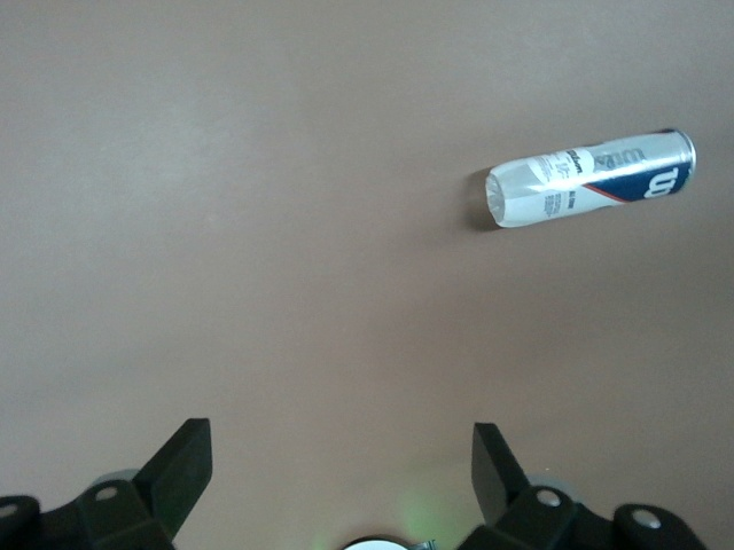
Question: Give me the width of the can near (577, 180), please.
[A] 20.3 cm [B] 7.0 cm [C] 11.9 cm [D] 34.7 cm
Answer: B

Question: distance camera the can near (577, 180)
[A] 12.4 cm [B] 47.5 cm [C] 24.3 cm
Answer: B

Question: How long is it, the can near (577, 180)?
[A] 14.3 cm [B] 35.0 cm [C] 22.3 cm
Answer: C

